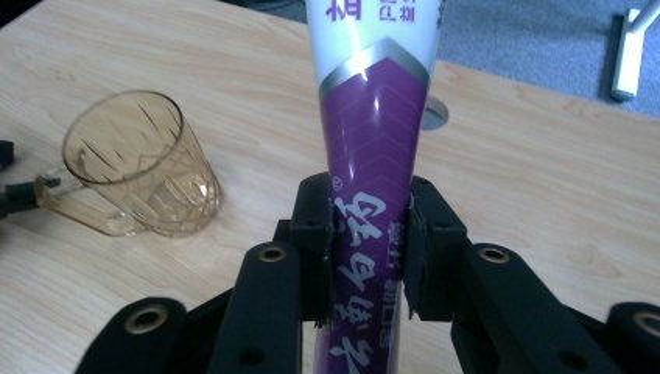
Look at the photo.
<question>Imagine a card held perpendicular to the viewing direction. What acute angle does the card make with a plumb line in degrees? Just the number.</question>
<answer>60</answer>
